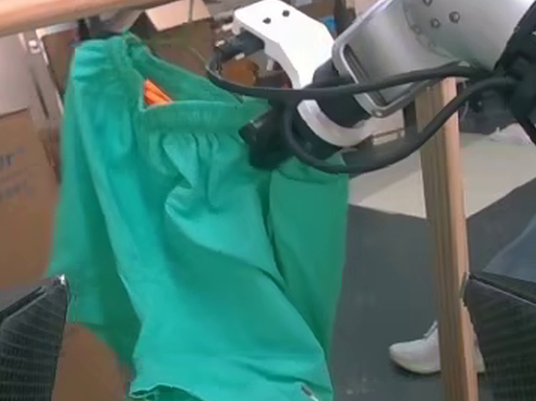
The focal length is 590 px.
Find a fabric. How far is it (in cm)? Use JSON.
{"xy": [199, 259], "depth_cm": 45.2}
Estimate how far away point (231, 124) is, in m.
0.417
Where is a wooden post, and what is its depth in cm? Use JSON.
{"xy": [439, 214], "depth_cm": 61.0}
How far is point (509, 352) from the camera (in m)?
0.087
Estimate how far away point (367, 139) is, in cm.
38.0
